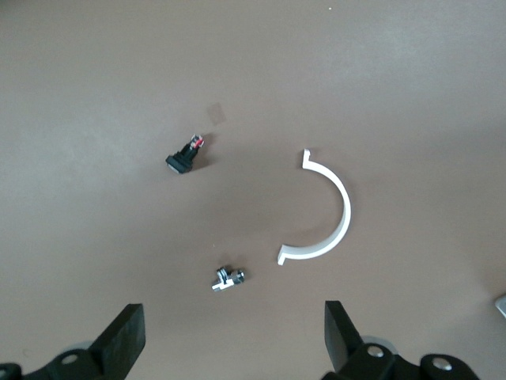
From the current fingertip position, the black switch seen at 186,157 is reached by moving 94 mm left, 90 mm up and 310 mm forward.
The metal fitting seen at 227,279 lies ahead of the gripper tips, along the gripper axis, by 363 mm.
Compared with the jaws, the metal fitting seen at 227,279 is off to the left.
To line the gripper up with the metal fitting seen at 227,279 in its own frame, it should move 40 mm left and 120 mm down.
